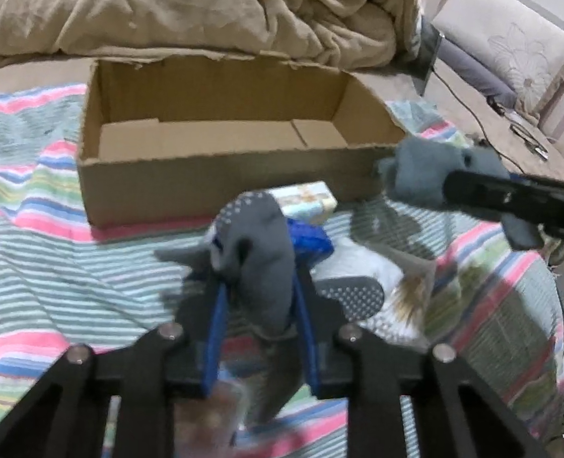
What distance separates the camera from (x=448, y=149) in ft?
0.537

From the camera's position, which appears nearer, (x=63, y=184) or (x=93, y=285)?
(x=93, y=285)

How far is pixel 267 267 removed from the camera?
109 millimetres

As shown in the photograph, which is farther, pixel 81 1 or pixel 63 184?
pixel 81 1

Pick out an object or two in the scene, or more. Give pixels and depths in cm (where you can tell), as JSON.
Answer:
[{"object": "open cardboard box", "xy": [220, 168], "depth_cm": 17.2}, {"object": "dark grey dotted sock", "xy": [260, 259], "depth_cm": 10.8}, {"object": "pillow", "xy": [512, 48]}, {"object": "small pale box", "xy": [305, 199], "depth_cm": 19.7}]

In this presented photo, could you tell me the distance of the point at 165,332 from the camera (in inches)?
3.10

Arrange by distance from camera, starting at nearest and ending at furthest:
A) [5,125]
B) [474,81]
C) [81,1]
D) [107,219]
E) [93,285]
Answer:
1. [93,285]
2. [107,219]
3. [5,125]
4. [81,1]
5. [474,81]

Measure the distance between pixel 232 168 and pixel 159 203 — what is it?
52mm

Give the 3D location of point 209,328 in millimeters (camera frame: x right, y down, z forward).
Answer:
(-21, 30, 86)

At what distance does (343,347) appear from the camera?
0.080m

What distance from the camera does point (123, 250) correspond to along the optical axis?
183 millimetres

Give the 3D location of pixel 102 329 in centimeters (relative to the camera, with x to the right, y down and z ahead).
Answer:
(-10.3, 6.2, 15.3)

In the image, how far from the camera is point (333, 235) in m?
0.246

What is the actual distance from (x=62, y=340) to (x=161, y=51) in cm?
42.6

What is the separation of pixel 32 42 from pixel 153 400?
1.661 ft

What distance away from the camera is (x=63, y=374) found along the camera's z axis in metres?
0.057

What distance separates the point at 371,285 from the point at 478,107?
3.049 feet

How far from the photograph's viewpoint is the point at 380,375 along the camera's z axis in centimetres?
6.8
